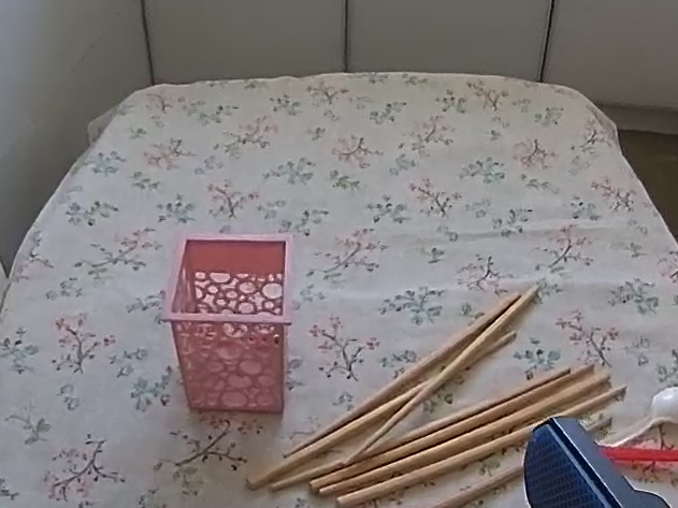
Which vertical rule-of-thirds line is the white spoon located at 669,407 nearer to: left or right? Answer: right
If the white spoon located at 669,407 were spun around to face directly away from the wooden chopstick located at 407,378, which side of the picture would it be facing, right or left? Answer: right
